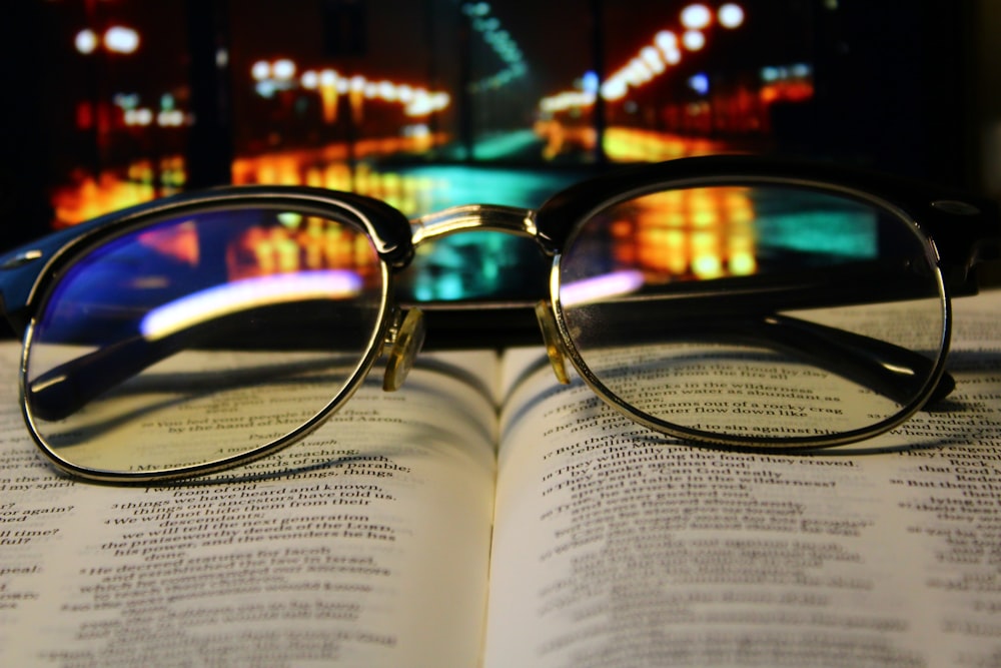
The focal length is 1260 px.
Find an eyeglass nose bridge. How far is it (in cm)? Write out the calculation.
Position in the image: (476, 222)
Endpoints: (410, 223), (535, 221)
Size in the image = √((535 − 410)² + (223 − 221)²) = 125 px
Actual size ≈ 1.6 cm
Depth = focal length × actual size ÷ size in the image = 1260 × 1.6 ÷ 125 = 16.1 cm
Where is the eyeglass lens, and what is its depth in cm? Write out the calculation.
Position in the image: (754, 310)
Endpoints: (562, 292), (943, 325)
Size in the image = √((943 − 562)² + (325 − 292)²) = 382 px
Actual size ≈ 5.4 cm
Depth = focal length × actual size ÷ size in the image = 1260 × 5.4 ÷ 382 = 17.8 cm
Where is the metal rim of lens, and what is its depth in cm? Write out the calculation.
Position in the image: (763, 439)
Endpoints: (556, 315), (949, 330)
Size in the image = √((949 − 556)² + (330 − 315)²) = 393 px
Actual size ≈ 4.8 cm
Depth = focal length × actual size ÷ size in the image = 1260 × 4.8 ÷ 393 = 15.4 cm
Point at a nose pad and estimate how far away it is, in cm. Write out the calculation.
Position in the image: (404, 350)
Endpoints: (388, 391), (419, 309)
Size in the image = √((419 − 388)² + (391 − 309)²) = 88 px
Actual size ≈ 1.1 cm
Depth = focal length × actual size ÷ size in the image = 1260 × 1.1 ÷ 88 = 15.8 cm
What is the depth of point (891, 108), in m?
0.203
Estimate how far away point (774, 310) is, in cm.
18.1
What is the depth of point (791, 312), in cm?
18.0
